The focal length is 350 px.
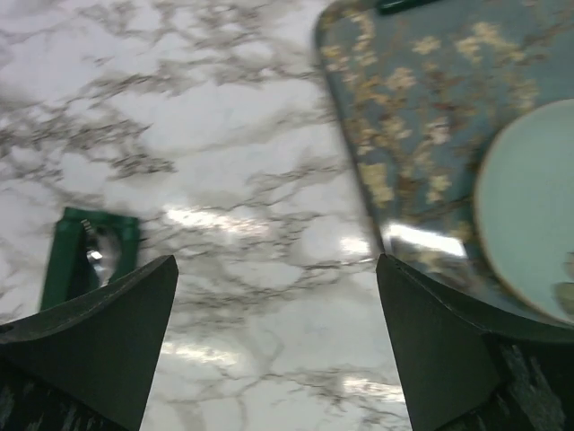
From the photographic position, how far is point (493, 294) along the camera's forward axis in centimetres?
31.9

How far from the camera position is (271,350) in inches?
13.03

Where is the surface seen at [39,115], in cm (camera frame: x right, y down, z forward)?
(-26.8, -11.0, 37.4)

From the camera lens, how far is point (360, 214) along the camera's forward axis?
340 millimetres

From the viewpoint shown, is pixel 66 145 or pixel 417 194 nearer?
pixel 417 194

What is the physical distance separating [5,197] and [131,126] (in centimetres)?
15.3

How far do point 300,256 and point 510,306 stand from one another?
0.197 m

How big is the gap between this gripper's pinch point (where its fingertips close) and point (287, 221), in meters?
0.196

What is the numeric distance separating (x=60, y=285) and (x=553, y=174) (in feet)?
1.553

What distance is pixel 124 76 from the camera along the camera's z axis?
37.3cm

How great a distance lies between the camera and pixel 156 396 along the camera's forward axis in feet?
1.093

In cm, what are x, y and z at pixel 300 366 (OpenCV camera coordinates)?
(1.1, 13.9, 32.8)

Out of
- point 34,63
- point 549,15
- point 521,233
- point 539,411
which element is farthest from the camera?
point 34,63

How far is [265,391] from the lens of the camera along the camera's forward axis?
1.073ft

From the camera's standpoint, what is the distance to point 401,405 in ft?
1.043

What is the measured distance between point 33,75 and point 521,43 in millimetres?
511

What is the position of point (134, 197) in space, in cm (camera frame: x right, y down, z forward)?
(-15.8, -2.1, 35.7)

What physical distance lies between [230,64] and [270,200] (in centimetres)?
15.1

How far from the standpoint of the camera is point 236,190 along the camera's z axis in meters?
0.351

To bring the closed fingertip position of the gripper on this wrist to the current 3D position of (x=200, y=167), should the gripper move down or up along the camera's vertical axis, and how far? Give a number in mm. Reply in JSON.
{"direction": "up", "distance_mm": 70}

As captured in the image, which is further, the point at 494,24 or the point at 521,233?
the point at 494,24

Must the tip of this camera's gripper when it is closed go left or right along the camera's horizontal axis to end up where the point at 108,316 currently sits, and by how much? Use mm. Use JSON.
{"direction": "left", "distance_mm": 44}

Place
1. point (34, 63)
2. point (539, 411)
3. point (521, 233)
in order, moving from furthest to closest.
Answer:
point (34, 63), point (521, 233), point (539, 411)

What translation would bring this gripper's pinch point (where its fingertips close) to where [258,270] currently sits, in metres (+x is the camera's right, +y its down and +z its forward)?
(-0.024, 0.032, 0.191)

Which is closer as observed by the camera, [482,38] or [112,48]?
[482,38]

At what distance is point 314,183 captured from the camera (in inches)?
13.65
